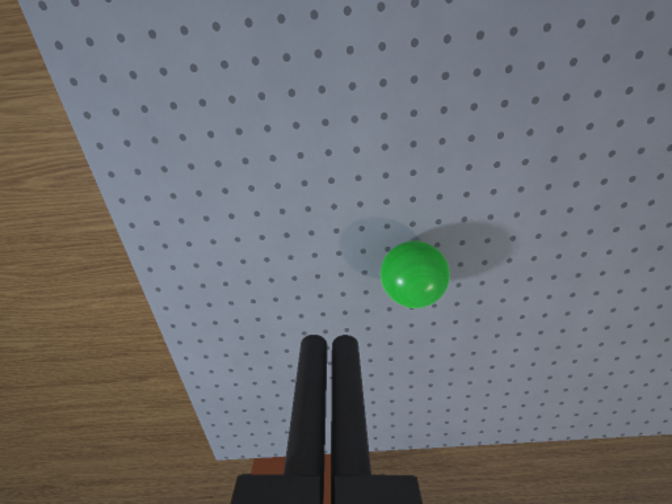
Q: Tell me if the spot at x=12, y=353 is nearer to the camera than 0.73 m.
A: no
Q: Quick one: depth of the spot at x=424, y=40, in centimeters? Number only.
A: 25.5
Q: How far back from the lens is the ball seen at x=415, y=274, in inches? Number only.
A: 11.0
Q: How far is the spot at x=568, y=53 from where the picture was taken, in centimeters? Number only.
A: 25.8
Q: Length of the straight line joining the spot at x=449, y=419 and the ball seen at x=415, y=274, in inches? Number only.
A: 11.8
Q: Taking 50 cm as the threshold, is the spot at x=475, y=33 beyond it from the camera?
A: no
